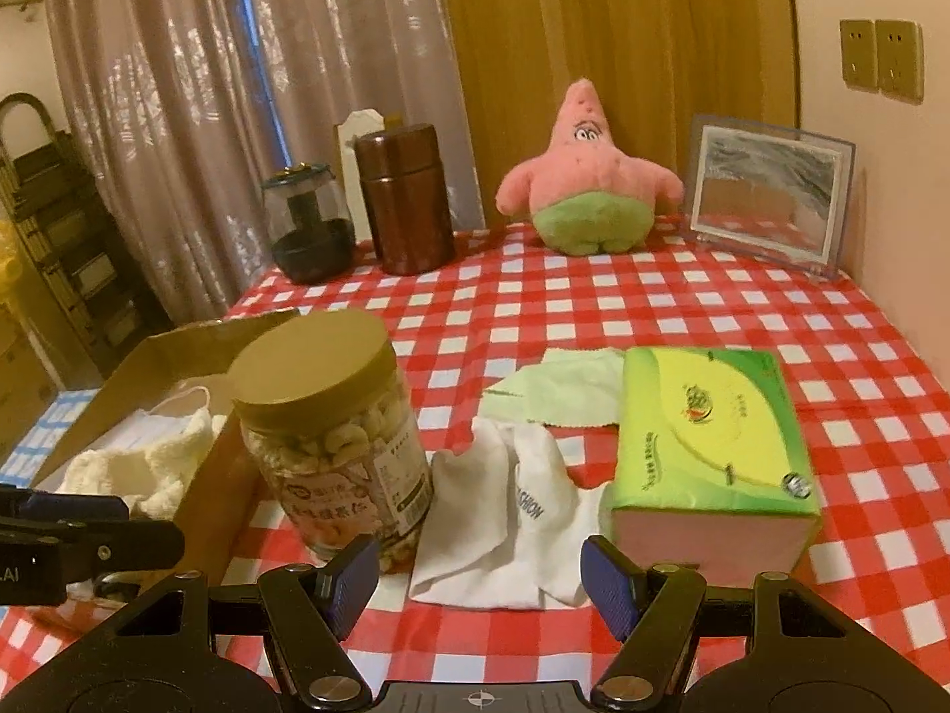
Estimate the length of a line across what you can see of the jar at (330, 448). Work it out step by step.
Real span ≈ 8.9 cm
Edge pixels: (261, 472), (415, 421)
Apparent span = √((415 - 261)² + (472 - 421)²) = 162 px
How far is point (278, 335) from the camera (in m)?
0.271
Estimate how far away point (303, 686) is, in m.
0.056
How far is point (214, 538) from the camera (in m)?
0.302
